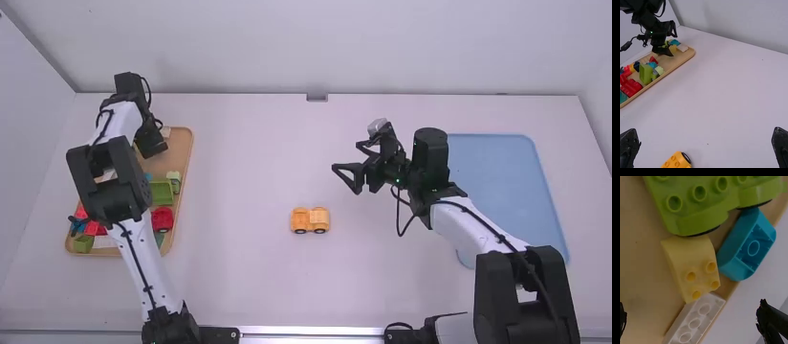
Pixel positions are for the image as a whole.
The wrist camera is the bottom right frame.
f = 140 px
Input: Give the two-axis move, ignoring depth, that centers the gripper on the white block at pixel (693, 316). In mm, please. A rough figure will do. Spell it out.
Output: Three millimetres to the right / twenty-six millimetres down
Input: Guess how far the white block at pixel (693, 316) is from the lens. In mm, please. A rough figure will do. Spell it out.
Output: One hundred twenty-two millimetres
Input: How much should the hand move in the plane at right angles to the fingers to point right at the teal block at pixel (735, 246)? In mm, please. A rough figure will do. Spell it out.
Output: Thirty-five millimetres to the right / thirty-seven millimetres up
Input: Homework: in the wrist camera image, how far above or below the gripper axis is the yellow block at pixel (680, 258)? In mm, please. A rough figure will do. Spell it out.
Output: Thirty-four millimetres up
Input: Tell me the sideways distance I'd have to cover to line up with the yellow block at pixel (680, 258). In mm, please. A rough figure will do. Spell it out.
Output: Seven millimetres to the left
